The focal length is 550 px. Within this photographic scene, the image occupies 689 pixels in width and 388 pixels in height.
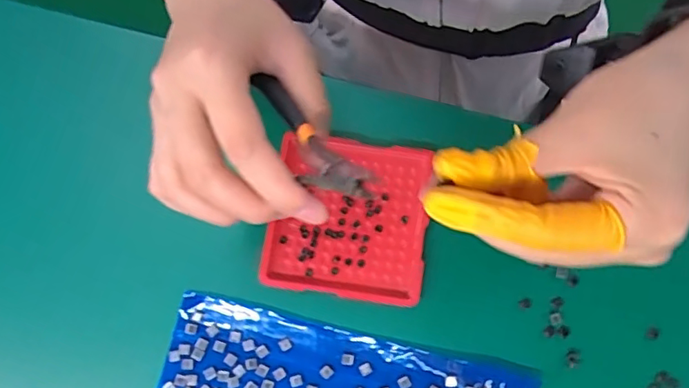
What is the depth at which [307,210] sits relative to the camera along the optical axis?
0.755 feet

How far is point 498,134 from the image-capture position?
0.351 metres

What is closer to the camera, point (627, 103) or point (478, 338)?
point (627, 103)

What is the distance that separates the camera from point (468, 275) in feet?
1.143

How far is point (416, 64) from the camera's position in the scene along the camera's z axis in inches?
19.07

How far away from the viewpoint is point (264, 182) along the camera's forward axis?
22.3 centimetres

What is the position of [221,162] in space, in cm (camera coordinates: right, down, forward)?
(-5.0, -1.3, 22.6)

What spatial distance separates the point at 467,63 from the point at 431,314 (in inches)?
8.99

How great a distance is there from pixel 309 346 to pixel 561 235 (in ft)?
0.645

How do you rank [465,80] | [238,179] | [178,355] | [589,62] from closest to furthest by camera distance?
[238,179] < [589,62] < [178,355] < [465,80]

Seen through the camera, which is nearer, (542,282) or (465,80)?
(542,282)

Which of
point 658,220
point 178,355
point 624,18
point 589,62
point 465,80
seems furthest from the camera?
point 624,18

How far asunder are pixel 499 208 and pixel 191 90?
5.18 inches

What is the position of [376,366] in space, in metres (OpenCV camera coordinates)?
(0.020, 0.107, 0.343)

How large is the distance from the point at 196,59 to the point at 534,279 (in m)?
0.248

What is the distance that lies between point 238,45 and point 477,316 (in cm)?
22.1

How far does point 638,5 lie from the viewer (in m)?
0.549

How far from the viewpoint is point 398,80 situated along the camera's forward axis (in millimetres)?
494

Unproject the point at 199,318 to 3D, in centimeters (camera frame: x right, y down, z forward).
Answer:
(-9.2, 7.9, 35.0)

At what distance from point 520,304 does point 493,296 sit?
0.058ft

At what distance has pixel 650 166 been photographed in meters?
0.201

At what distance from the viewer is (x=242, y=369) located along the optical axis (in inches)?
13.52

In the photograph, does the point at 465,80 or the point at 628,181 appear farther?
the point at 465,80
